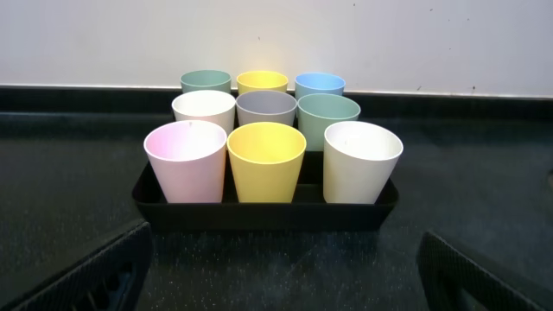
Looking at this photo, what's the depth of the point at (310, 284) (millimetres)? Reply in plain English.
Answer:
The range from the camera to the point at (310, 284) is 237 millimetres.
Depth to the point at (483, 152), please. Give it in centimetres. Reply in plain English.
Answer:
Looking through the camera, the point at (483, 152) is about 43.3 centimetres away.
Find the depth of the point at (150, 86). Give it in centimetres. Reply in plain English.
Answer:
The distance between the lens and the point at (150, 86) is 46.3 centimetres.
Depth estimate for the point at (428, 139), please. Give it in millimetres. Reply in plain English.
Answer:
The point at (428, 139) has a depth from the camera of 461 millimetres.
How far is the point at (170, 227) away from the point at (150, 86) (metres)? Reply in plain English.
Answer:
As the crow flies, the point at (170, 227) to the point at (150, 86) is 0.285 metres.
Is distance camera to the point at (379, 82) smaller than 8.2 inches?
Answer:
Nope.
